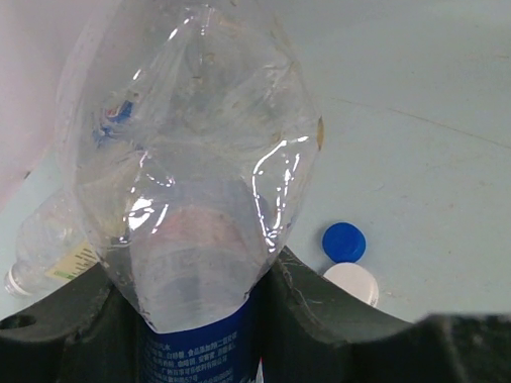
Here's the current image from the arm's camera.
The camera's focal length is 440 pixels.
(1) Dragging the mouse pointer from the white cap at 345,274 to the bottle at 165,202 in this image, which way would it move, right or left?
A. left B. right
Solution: A
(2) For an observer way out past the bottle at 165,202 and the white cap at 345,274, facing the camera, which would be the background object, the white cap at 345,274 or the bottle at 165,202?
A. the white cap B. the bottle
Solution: B
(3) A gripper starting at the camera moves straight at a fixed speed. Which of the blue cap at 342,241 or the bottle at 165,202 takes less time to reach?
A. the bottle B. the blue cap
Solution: A
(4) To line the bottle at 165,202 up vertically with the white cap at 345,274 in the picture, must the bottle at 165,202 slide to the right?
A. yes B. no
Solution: A
